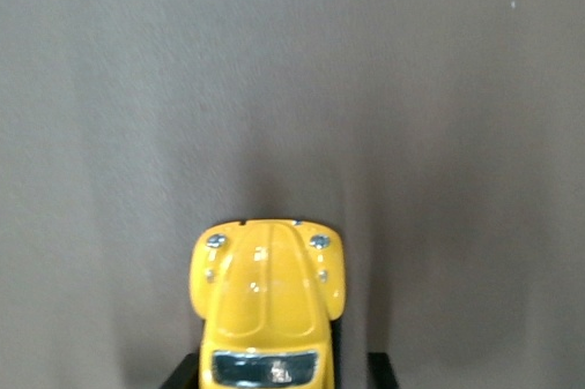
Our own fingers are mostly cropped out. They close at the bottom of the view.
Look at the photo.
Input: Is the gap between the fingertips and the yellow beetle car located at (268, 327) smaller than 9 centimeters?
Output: yes
